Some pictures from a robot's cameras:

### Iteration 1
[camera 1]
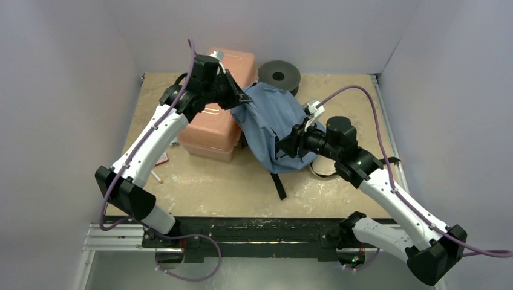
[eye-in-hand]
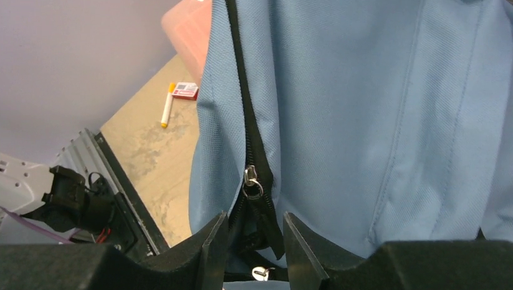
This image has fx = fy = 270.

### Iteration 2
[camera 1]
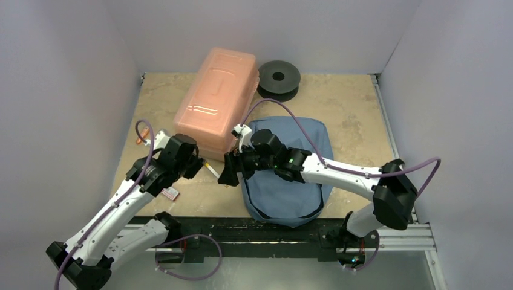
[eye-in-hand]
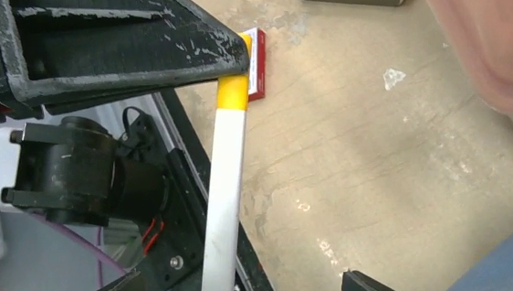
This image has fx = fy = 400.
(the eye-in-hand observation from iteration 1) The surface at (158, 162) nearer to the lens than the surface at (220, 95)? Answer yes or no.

no

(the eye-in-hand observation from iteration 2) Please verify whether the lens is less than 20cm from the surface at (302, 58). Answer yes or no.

no

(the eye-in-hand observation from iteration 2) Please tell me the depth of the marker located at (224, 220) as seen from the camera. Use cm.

Somewhere near 15.5cm.

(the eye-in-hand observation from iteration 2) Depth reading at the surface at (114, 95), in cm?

Somewhere near 14.5cm.

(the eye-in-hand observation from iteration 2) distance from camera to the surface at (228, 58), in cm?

About 15.3cm from the camera.

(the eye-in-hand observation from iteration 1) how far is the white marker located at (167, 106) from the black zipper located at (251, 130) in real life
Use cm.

Close to 52.4cm.

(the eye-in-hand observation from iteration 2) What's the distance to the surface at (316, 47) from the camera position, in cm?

Estimated at 36.4cm.

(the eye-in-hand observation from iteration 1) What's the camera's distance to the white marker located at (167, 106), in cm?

62.2cm, roughly.

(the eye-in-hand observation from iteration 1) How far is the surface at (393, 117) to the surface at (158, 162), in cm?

Somewhere around 47.9cm.

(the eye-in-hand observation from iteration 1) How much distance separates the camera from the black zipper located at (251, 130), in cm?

About 14.4cm from the camera.

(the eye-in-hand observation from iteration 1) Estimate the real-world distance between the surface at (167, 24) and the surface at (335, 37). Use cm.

Straight line: 27.9cm.

